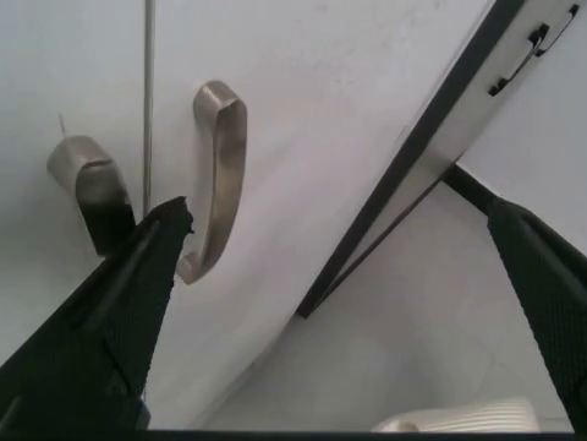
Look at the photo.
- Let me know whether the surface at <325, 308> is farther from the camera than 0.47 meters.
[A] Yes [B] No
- A
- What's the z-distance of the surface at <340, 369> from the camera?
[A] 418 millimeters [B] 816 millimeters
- B
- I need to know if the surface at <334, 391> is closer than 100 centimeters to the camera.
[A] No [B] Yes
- B
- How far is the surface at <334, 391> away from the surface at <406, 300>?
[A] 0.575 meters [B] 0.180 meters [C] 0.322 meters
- C
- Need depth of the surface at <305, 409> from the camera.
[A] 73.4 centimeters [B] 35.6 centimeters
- A
